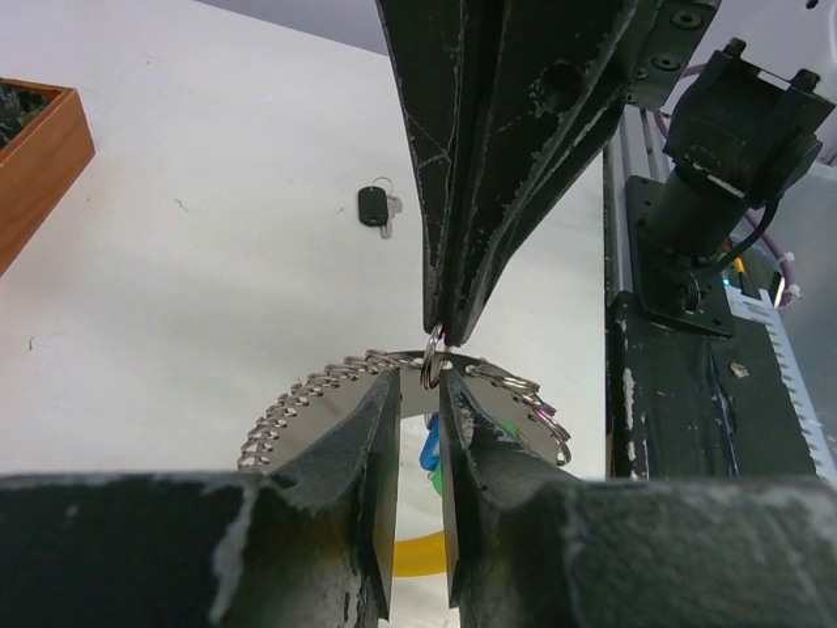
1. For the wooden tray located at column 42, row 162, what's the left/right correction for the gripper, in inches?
Left: 9.2 inches
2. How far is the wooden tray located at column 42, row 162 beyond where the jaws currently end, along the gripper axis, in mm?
193 millimeters
